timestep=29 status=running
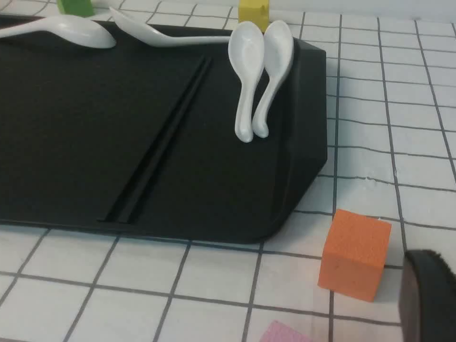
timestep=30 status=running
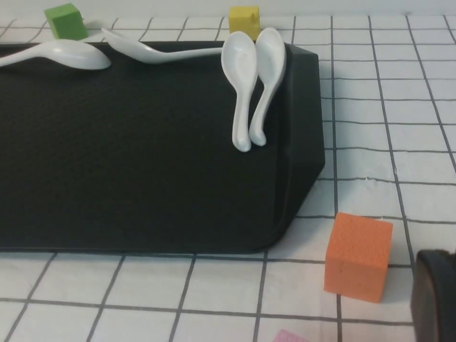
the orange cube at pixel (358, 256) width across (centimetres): 3.3
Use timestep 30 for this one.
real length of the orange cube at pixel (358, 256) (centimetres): 4.9
